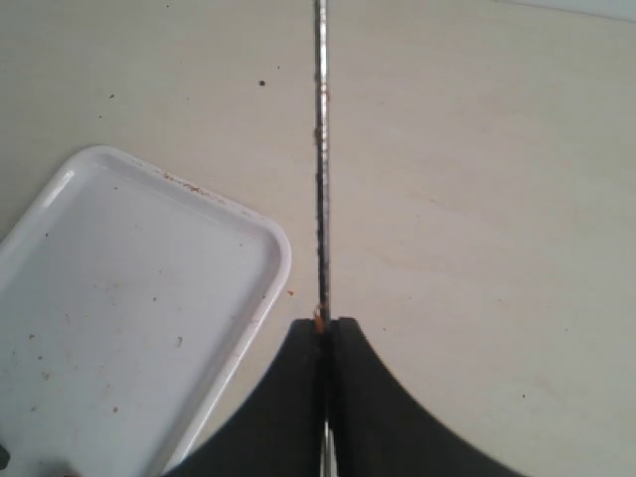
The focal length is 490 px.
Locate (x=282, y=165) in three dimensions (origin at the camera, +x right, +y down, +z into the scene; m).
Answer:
(-0.023, -0.036, 0.332)

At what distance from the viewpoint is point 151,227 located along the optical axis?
0.33m

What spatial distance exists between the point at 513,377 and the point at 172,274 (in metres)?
0.20

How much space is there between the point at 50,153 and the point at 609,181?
38.5 cm

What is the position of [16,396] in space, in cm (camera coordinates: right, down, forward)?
(-18.2, 10.8, 30.0)

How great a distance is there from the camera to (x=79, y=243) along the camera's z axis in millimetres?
337

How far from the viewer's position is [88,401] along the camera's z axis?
289mm

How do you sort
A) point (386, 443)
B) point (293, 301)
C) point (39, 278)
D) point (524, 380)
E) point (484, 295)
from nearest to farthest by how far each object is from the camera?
point (386, 443)
point (524, 380)
point (484, 295)
point (293, 301)
point (39, 278)

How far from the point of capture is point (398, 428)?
0.07 metres

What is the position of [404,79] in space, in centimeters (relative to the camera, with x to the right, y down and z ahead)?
(6.2, -9.8, 34.3)

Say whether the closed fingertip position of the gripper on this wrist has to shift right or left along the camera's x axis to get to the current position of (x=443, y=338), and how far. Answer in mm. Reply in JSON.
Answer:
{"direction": "right", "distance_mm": 66}

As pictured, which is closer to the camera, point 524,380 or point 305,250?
point 524,380

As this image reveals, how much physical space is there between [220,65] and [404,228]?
204mm

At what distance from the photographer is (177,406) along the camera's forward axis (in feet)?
0.91

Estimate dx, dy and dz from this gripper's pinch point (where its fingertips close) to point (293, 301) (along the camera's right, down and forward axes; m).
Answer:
(-0.015, 0.015, 0.168)

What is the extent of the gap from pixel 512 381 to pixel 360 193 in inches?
5.34

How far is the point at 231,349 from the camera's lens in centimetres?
28.0

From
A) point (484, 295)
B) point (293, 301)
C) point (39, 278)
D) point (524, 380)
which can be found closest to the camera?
point (524, 380)

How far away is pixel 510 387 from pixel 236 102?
10.27 inches

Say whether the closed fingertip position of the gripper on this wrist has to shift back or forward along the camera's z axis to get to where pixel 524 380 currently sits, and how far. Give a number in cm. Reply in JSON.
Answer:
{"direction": "forward", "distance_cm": 12.5}

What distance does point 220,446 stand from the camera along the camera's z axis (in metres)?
0.07

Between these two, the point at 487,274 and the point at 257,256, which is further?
the point at 257,256

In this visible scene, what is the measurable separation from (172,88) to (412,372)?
277 millimetres

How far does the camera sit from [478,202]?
0.29 metres

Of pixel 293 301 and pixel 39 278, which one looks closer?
pixel 293 301

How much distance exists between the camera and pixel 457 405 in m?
0.25

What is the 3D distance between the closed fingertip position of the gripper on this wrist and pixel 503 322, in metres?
0.17
